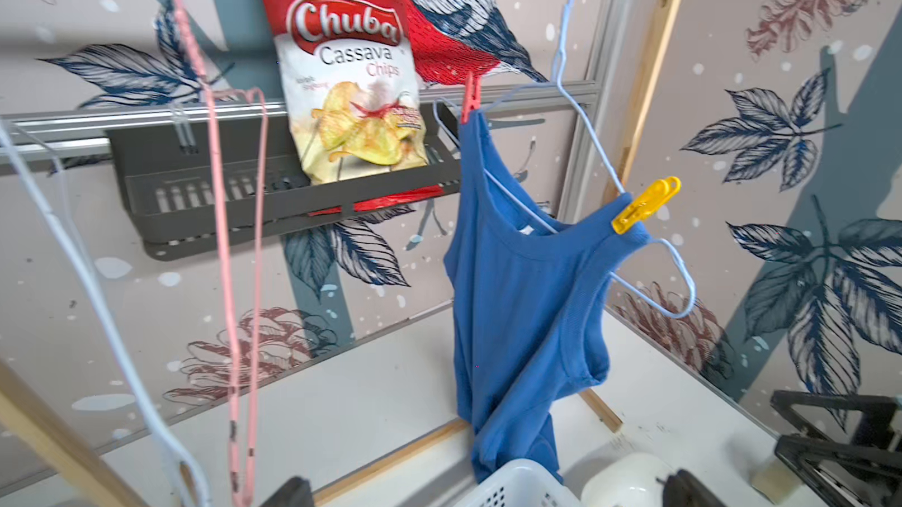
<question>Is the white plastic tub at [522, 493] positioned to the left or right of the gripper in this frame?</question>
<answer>I'd say right.</answer>
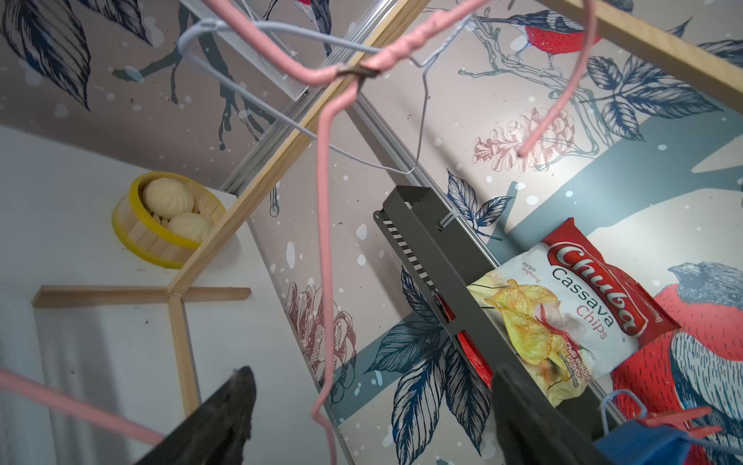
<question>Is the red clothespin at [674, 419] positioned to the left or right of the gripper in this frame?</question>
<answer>I'd say right.</answer>
